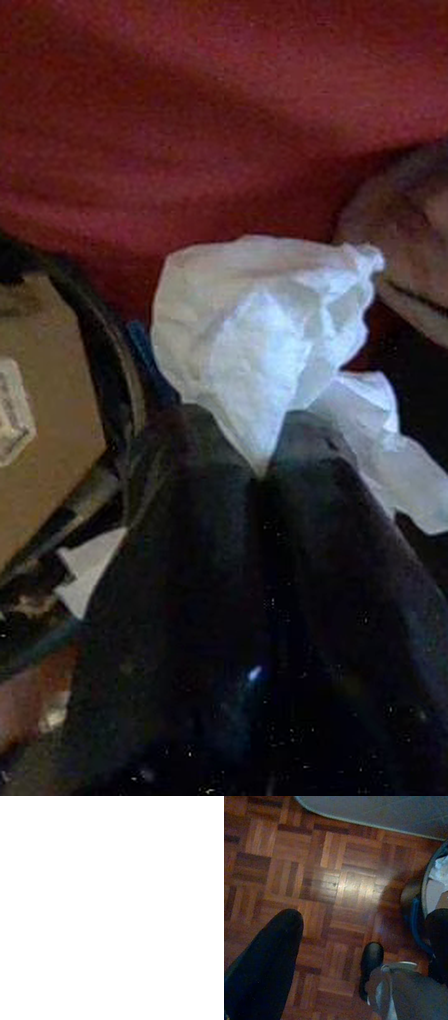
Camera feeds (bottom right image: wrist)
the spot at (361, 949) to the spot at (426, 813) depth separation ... 14.7 centimetres
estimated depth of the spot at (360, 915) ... 63.5 centimetres
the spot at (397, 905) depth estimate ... 62.3 centimetres
